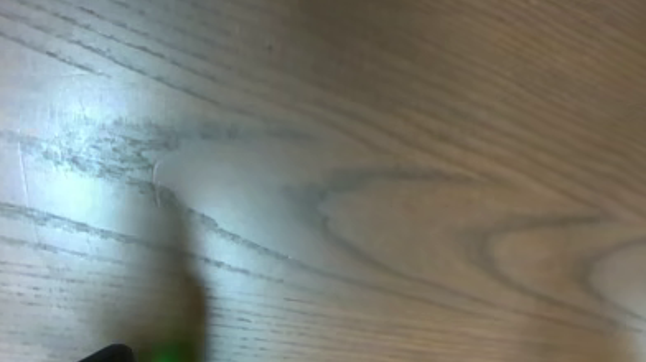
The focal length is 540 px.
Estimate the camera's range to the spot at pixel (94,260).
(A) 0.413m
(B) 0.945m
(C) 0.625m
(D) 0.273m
D
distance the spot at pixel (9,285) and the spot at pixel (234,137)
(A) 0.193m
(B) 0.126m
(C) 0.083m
B
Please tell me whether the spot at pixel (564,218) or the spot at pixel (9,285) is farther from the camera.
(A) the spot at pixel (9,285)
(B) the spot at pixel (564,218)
B
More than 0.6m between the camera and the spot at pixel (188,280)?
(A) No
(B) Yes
A
